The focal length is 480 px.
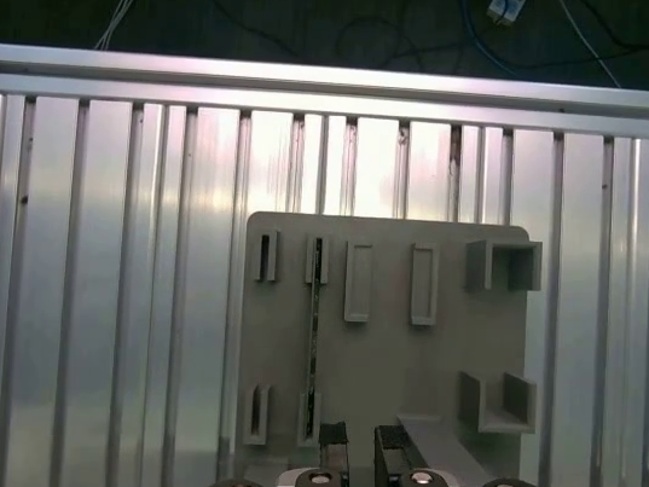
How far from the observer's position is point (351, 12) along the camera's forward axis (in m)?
1.217

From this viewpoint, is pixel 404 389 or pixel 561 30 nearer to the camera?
pixel 404 389

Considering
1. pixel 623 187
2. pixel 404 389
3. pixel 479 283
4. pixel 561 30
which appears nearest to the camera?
pixel 479 283

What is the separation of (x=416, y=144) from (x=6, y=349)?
33.7 cm

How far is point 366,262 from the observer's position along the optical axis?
1.111 ft

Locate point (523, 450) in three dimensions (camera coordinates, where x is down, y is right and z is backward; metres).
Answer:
(0.153, 0.148, -0.346)

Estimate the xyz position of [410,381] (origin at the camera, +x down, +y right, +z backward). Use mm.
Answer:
(99, 62, -341)

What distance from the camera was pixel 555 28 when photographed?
124.5cm

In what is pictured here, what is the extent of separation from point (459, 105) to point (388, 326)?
0.175m

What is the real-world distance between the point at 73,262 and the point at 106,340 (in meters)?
0.062

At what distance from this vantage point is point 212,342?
13.70 inches

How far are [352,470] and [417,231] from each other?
0.180 metres

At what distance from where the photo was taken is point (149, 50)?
1.197 m

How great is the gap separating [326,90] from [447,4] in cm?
104.4

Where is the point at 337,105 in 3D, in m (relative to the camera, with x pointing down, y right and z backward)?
(-0.103, 0.010, -0.362)

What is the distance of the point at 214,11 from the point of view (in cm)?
120.7

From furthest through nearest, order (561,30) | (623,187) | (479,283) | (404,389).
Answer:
(561,30) → (623,187) → (404,389) → (479,283)

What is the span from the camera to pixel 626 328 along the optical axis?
35.6 cm

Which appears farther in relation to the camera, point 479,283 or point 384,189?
point 384,189

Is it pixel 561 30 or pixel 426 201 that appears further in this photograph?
pixel 561 30

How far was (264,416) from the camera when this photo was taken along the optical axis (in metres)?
0.315

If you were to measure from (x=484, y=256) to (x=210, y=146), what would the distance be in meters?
0.211

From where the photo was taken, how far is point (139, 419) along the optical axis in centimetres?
34.3
